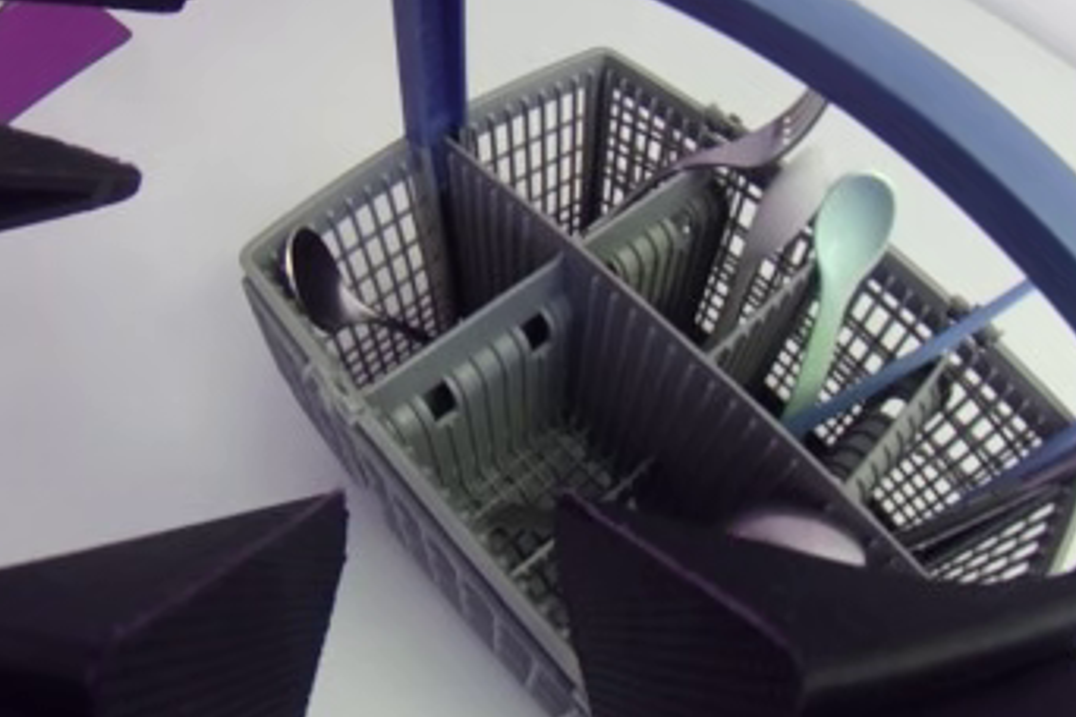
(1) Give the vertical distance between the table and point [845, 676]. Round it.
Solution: Its height is 21 centimetres.
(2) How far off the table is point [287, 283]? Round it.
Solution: Its height is 11 centimetres.
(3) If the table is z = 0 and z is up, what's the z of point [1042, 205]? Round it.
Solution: Its height is 22 centimetres.
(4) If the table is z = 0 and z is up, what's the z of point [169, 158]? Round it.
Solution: It's 0 centimetres up.
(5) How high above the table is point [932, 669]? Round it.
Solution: It's 21 centimetres up.
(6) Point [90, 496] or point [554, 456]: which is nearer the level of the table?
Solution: It's point [90, 496].
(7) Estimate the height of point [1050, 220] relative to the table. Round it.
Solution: It's 21 centimetres up.
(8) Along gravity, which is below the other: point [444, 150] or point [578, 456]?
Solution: Point [578, 456] is lower.
